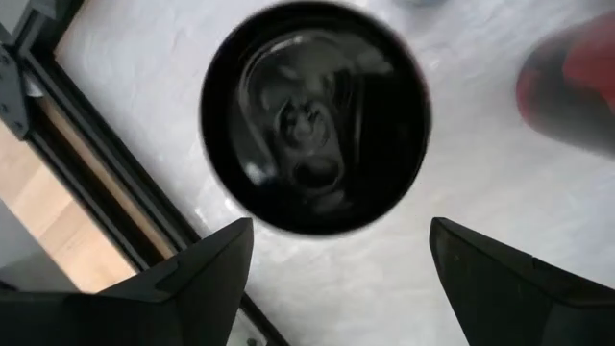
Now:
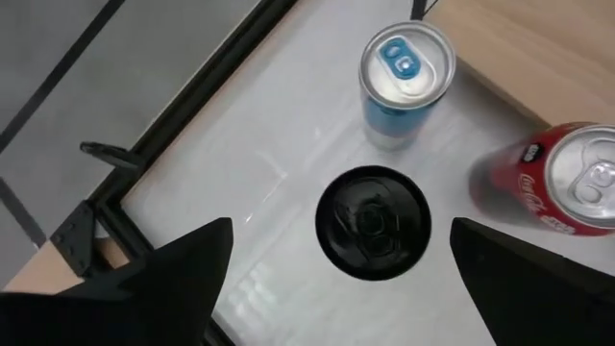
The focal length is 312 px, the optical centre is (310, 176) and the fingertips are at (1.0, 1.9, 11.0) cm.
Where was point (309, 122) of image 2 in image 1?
out of view
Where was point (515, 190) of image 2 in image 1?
[608, 91]
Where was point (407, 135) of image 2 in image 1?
out of view
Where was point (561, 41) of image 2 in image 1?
out of view
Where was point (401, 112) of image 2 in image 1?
out of view
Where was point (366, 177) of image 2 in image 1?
[309, 31]
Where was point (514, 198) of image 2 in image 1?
[604, 105]
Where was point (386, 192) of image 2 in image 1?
[350, 67]
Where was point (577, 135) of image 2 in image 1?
out of view
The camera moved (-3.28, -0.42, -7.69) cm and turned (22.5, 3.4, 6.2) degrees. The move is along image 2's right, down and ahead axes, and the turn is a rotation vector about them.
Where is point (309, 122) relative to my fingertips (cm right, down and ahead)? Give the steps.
Match in image 1: out of view, so can't triangulate
Estimated depth: about 31.9 cm
Right of the camera = (x - centre x) * depth / focal length = (309 - 310) * 31.9 / 312 = -0.1 cm
Down from the camera = (y - centre y) * depth / focal length = (122 - 176) * 31.9 / 312 = -5.5 cm
Offset = (right, down, depth) - fingertips = (-0.1, -5.5, 31.9) - (1.0, 1.9, 11.0) = (-1.1, -7.4, 20.9) cm
Would the fingertips close on that exact spot? no
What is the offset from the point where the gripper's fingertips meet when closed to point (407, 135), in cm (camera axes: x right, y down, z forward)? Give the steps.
Match in image 1: out of view, so can't triangulate
Estimated depth: about 23.0 cm
Right of the camera = (x - centre x) * depth / focal length = (407 - 310) * 23.0 / 312 = 7.2 cm
Down from the camera = (y - centre y) * depth / focal length = (135 - 176) * 23.0 / 312 = -3.0 cm
Offset = (right, down, depth) - fingertips = (7.2, -3.0, 23.0) - (1.0, 1.9, 11.0) = (6.2, -4.9, 12.0) cm
Would the fingertips close on that exact spot? no
